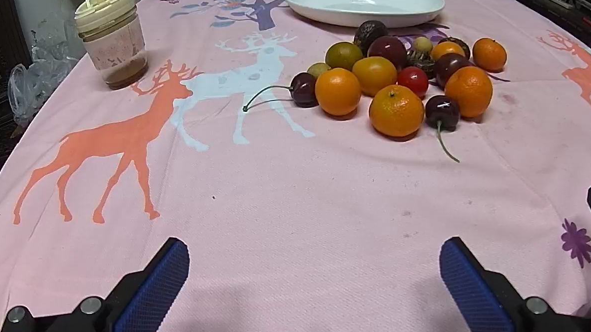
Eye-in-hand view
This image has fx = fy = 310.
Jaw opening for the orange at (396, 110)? 4.1 centimeters
